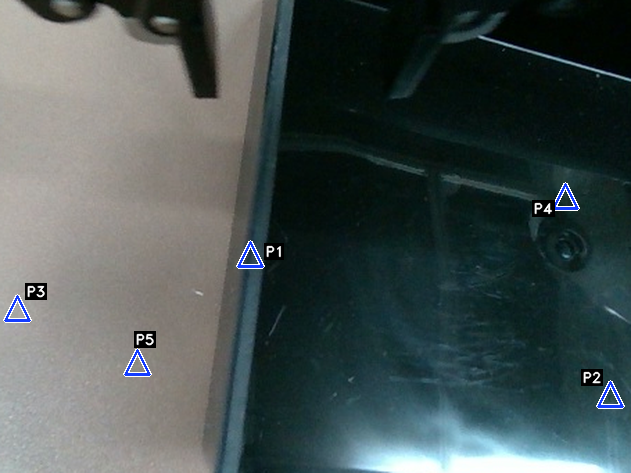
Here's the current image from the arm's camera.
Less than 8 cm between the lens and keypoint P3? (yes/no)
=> No.
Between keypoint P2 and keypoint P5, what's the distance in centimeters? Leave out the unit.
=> 19.4
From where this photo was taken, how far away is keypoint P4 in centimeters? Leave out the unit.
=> 26.7
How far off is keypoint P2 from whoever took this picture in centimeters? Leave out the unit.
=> 23.2
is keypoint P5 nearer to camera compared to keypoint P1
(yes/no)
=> No.
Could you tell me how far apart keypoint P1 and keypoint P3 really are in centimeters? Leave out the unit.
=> 12.8
